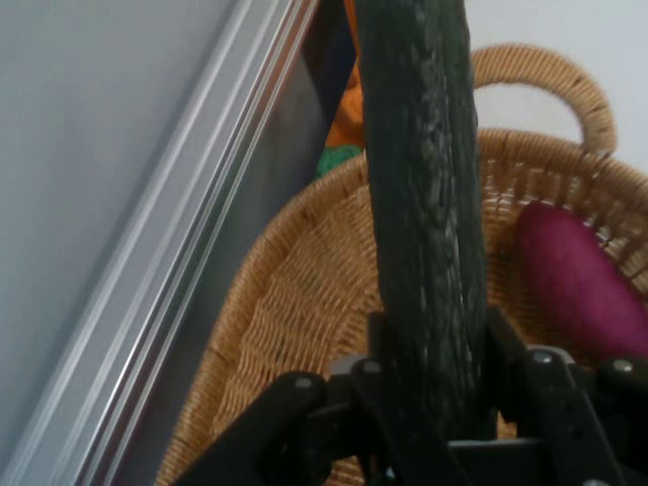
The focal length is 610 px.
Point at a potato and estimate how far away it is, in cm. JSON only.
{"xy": [588, 301], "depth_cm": 32.1}
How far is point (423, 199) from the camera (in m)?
0.145
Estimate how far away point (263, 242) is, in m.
0.344
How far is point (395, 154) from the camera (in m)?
0.147
